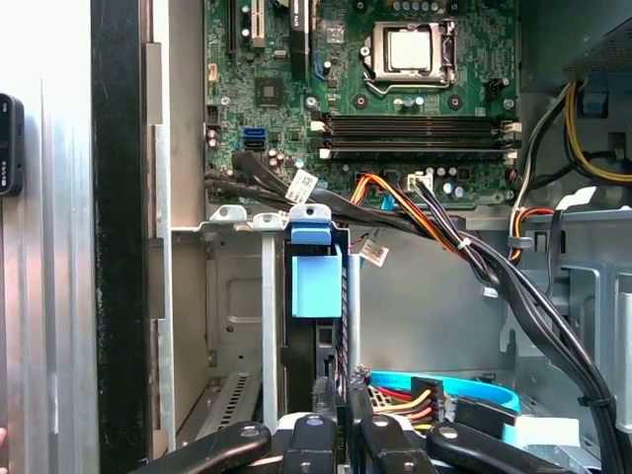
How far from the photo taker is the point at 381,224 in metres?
0.26

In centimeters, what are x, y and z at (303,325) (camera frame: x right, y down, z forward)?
(-0.5, 3.6, 16.9)

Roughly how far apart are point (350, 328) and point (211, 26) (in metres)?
0.26

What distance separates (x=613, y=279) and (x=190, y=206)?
25.9 cm

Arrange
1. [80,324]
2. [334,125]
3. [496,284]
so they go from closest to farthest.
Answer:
[496,284]
[334,125]
[80,324]

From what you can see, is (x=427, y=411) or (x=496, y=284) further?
(x=496, y=284)

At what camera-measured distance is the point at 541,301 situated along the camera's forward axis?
22.8cm

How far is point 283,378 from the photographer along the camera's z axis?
172 millimetres

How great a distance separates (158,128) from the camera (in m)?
0.15

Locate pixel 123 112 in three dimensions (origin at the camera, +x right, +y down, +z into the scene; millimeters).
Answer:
(-72, -48, 144)

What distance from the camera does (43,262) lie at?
1.029ft

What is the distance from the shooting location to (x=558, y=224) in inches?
9.74

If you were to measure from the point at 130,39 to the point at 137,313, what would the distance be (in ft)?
0.34

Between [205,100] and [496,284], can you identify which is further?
[205,100]

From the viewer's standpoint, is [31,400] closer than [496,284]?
No

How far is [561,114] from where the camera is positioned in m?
0.31

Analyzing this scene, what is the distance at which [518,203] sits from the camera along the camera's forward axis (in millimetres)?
299

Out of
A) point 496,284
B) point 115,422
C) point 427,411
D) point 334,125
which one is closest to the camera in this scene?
point 115,422

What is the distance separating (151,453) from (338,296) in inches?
3.77

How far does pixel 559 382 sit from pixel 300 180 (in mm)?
226

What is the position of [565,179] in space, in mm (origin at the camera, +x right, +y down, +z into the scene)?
(207, -52, 321)

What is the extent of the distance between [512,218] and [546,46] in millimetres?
128

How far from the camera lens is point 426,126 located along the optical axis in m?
0.30
